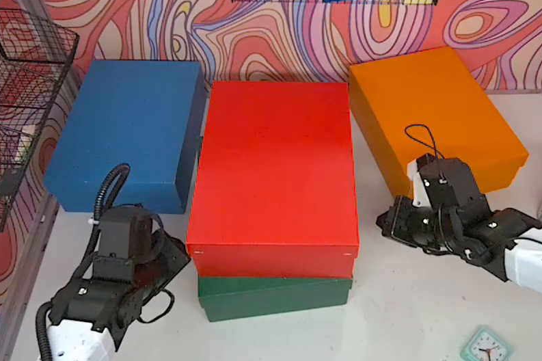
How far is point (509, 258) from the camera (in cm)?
58.0
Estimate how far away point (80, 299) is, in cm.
55.8
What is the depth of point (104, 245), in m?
0.60
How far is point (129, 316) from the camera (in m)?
0.57
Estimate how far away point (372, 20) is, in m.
1.13
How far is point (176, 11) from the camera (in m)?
1.09
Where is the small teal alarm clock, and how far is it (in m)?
(483, 351), 0.825 m
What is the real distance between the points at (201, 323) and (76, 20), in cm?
70.5
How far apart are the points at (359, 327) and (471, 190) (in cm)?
37.0
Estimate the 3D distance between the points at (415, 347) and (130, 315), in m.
0.51
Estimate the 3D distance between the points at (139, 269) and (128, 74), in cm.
65.2
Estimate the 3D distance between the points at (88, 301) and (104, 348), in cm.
5.5
